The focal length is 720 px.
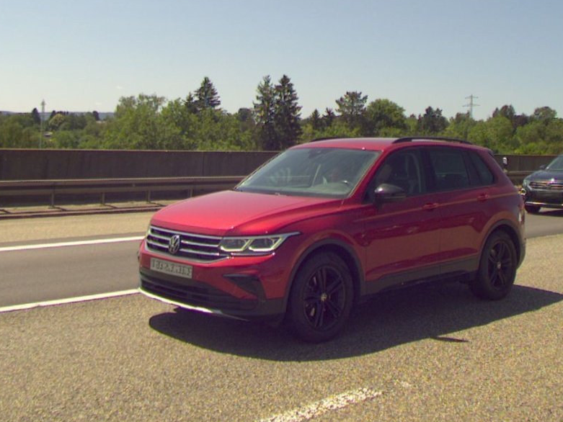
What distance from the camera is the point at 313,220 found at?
18.5ft

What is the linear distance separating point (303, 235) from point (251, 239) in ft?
1.33

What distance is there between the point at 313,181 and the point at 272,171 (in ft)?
2.30

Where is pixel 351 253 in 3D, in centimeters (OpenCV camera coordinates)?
(57, 33, 610)

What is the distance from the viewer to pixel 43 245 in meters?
10.8

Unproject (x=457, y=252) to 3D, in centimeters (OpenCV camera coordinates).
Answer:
(165, 37, 694)

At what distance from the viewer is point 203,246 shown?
19.6ft

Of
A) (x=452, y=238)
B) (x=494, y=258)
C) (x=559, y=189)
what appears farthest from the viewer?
(x=559, y=189)

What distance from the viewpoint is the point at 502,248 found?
774 cm

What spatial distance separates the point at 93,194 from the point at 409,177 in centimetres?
1248

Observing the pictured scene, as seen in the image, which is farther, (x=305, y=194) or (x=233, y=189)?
(x=233, y=189)

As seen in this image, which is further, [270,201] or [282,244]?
[270,201]

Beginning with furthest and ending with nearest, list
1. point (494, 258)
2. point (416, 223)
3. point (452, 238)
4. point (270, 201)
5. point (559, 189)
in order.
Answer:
point (559, 189), point (494, 258), point (452, 238), point (416, 223), point (270, 201)

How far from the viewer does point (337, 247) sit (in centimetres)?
617

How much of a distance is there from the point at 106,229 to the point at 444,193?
7.88 m

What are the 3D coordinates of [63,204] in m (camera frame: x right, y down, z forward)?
(-5.23, -0.15, 16.86)

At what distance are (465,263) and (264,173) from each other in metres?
2.11

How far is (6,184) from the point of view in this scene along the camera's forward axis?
49.7 ft

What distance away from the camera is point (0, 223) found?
45.4 ft

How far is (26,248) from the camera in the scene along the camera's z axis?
1047 cm

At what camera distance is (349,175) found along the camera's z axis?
761 centimetres

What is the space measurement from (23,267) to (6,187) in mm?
7077

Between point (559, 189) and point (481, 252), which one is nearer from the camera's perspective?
point (481, 252)
